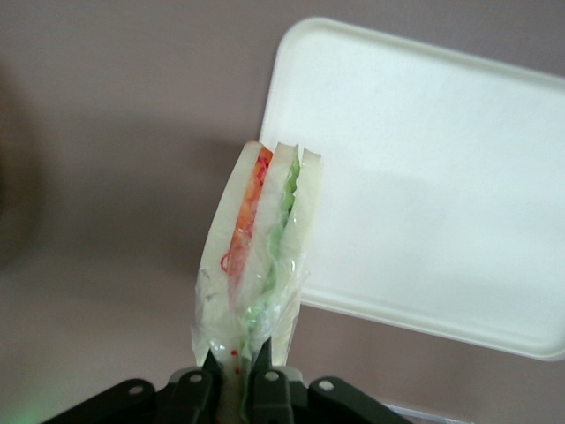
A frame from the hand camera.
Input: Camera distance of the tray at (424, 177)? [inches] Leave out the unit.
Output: 13.2
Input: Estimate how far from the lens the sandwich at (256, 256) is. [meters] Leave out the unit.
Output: 0.156
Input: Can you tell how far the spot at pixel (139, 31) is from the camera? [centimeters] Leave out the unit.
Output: 31.1
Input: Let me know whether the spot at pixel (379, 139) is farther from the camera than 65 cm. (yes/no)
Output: No
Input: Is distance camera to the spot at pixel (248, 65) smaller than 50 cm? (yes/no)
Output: Yes
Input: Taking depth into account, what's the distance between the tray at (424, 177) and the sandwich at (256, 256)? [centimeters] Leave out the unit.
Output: 24.0
